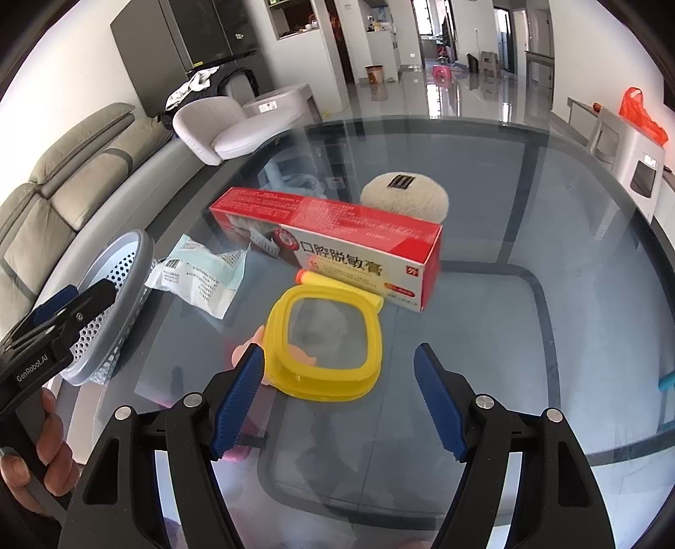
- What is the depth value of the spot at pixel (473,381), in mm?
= 137
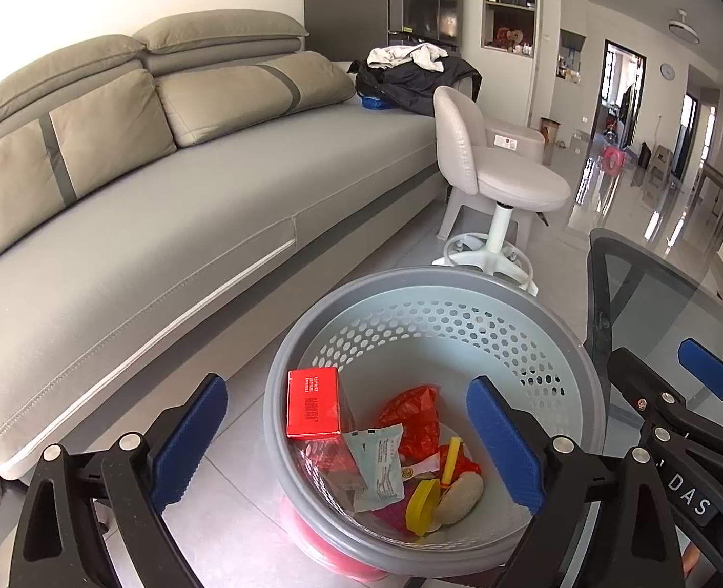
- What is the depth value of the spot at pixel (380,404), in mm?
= 391
